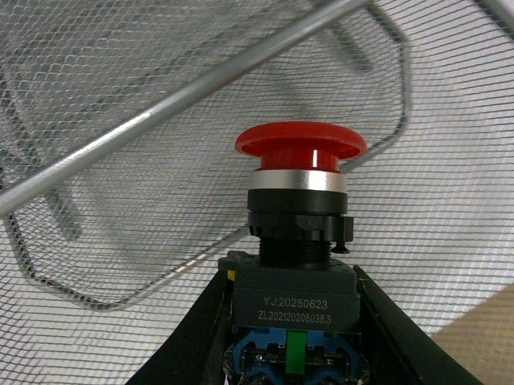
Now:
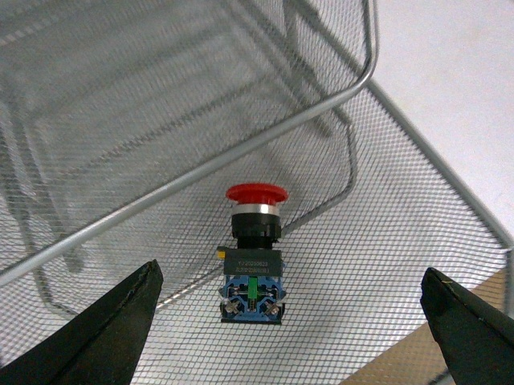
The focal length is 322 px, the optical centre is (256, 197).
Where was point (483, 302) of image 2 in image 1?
on the gripper
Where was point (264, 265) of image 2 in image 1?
moved
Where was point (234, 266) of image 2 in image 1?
moved
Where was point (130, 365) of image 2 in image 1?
on the gripper
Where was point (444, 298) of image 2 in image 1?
on the gripper
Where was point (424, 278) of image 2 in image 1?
on the gripper
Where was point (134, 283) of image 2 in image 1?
on the gripper
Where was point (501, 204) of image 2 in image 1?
out of view
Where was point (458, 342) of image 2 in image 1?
on the gripper
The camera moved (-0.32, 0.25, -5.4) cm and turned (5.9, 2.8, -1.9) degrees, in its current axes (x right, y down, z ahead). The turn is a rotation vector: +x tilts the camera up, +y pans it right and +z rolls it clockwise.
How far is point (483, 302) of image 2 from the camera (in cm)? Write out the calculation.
Match in image 1: it moves with the camera, so can't triangulate
Depth ≈ 8.3 cm
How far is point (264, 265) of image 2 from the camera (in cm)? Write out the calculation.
Match in image 1: it moved, so can't triangulate
Depth ≈ 18.1 cm
